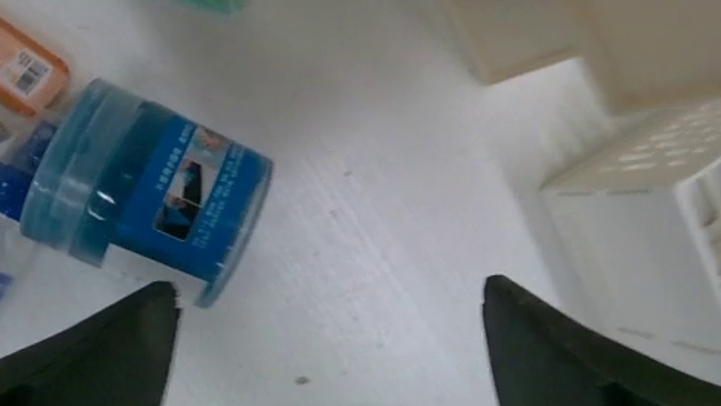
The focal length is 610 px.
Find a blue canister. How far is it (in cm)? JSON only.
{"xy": [140, 191], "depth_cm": 19.9}
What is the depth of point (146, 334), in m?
0.128
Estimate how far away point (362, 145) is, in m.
0.289
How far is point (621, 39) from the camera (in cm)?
11.6
